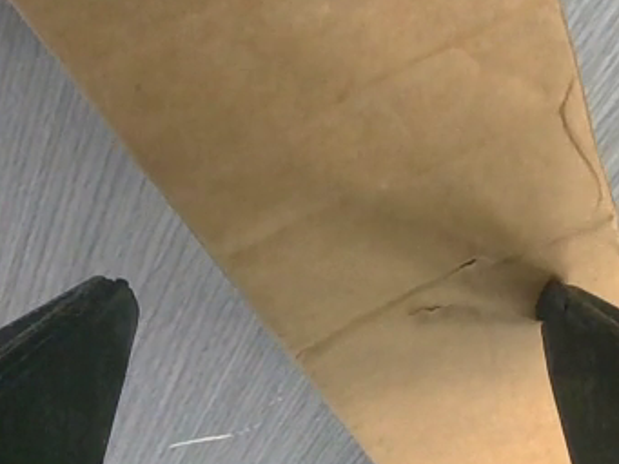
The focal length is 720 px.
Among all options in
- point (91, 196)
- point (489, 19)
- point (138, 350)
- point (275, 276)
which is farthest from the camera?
point (138, 350)

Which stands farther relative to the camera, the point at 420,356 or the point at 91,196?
the point at 91,196

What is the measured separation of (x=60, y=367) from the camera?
11.4 centimetres

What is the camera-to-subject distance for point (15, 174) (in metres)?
0.202

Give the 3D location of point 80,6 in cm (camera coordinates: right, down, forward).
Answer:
(-3.3, -3.2, 10.3)

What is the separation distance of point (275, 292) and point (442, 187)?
3.8cm

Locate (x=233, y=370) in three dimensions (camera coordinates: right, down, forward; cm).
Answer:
(-2.7, 4.9, 25.8)

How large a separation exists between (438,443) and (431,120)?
0.087m

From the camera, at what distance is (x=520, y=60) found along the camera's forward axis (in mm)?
113

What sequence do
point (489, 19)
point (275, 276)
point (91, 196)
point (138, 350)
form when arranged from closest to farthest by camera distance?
point (489, 19), point (275, 276), point (91, 196), point (138, 350)

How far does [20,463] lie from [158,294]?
0.133 m

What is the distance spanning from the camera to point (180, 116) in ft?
0.376

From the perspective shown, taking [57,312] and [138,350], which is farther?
[138,350]

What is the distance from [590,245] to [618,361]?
3.6cm

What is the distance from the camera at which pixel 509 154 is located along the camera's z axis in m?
0.124

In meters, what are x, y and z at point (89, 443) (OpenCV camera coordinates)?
(-0.038, 0.037, 0.127)

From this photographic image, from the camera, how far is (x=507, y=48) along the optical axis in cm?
11.2

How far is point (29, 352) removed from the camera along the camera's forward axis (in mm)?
104

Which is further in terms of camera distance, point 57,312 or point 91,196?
point 91,196

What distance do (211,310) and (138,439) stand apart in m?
0.074

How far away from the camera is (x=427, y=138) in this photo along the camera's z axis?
121 mm

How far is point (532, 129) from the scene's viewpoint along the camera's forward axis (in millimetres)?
121

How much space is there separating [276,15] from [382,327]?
0.068 metres
